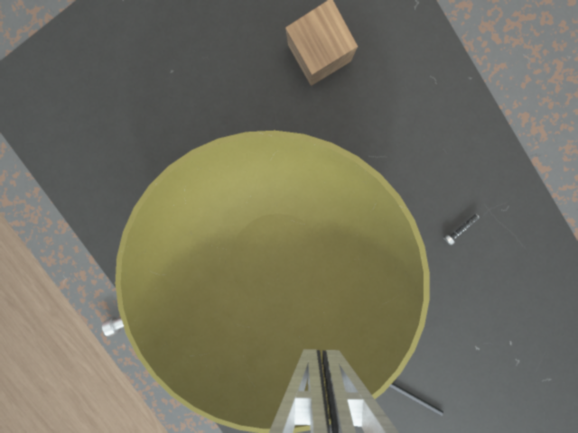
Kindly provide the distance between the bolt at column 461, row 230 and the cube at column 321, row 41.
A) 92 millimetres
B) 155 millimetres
B

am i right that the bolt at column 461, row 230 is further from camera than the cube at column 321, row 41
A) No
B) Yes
B

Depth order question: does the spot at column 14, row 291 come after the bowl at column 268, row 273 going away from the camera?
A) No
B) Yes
B

